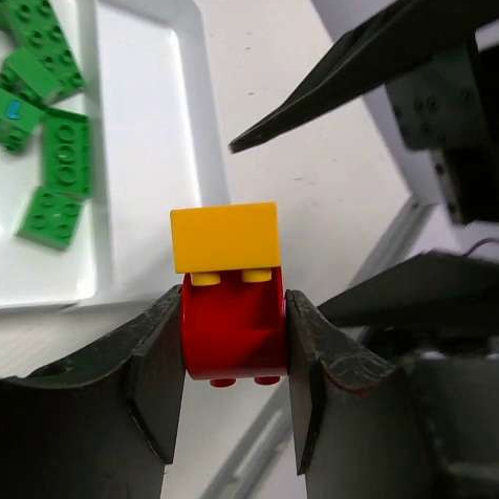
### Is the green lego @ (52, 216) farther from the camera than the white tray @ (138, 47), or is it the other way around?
The farther one is the white tray.

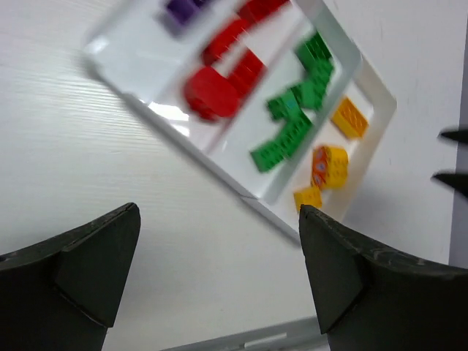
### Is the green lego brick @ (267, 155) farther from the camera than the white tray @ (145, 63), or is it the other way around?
The farther one is the green lego brick.

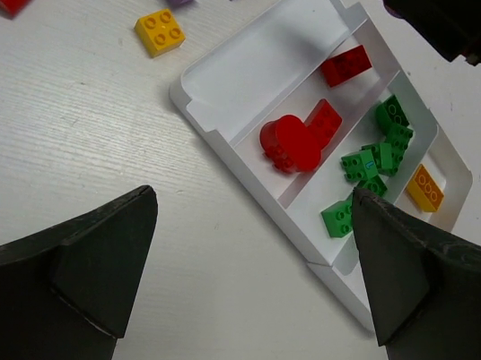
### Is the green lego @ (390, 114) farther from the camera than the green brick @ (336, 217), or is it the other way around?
The farther one is the green lego.

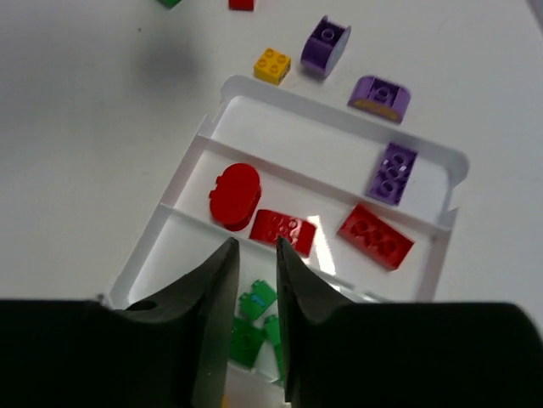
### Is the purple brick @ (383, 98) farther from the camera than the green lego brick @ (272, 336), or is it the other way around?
The farther one is the purple brick.

